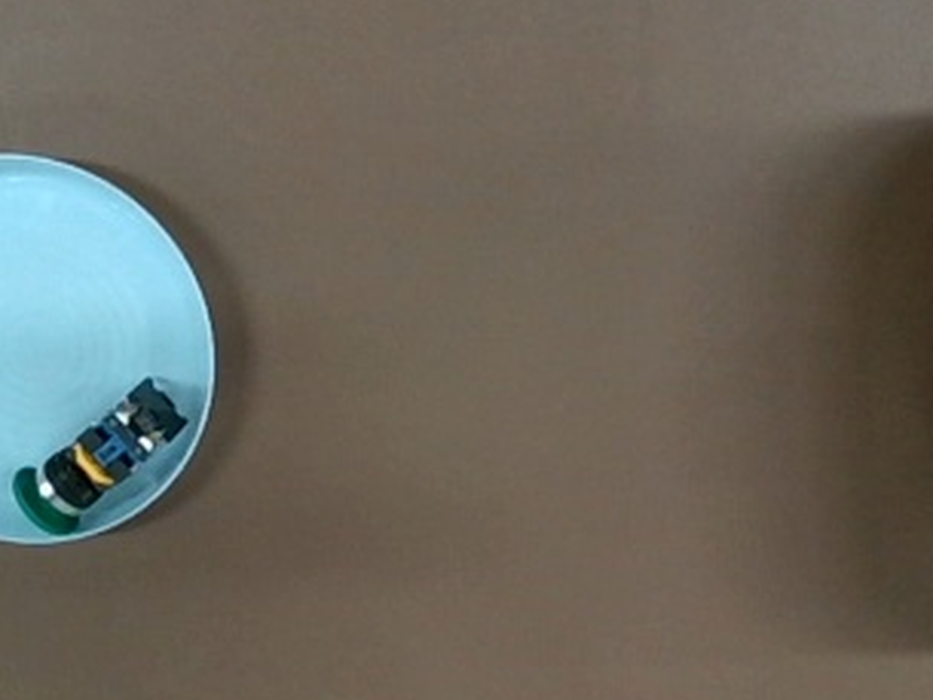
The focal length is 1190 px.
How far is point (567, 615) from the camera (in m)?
0.58
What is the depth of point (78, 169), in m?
0.53
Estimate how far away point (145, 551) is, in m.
0.58
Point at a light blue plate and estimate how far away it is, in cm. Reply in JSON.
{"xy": [7, 294], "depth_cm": 56.1}
